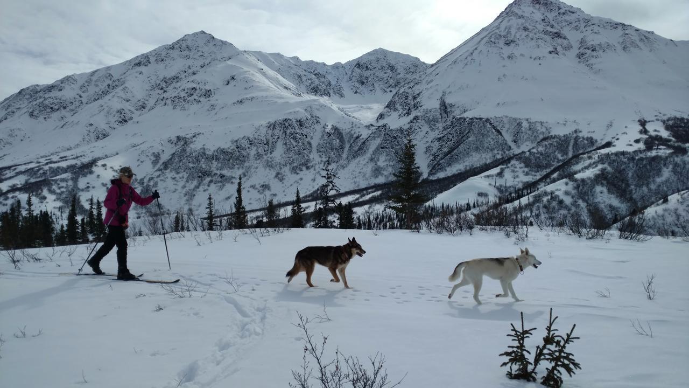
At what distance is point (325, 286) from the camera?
7422mm

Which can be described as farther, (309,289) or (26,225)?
(26,225)

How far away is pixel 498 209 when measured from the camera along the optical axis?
19.1 m

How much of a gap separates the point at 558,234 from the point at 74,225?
82173 mm

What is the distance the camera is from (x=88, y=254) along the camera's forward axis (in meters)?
11.1

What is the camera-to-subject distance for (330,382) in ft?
10.3

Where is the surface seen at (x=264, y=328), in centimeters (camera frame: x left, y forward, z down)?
(119, 473, 199)

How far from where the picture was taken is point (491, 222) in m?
17.0

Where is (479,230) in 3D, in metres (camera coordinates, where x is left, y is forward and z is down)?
(-6.29, 14.87, 1.69)

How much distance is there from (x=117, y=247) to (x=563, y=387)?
8.45 m

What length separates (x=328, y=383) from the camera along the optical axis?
9.46 ft

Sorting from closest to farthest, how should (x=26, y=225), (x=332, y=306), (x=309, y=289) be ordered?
(x=332, y=306), (x=309, y=289), (x=26, y=225)

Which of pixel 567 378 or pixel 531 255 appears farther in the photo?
pixel 531 255

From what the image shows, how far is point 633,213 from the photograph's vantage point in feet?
55.6

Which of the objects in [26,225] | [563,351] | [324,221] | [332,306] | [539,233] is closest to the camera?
[563,351]

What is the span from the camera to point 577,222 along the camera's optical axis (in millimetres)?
14148

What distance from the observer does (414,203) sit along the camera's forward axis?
111 ft

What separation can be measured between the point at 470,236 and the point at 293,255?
26.1 feet

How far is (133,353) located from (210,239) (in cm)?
1057

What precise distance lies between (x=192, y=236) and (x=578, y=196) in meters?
91.9

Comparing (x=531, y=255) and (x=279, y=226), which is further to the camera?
(x=279, y=226)

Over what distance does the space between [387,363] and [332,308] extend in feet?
7.14

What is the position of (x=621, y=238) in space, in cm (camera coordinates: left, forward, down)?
(-1067, 1230, 173)
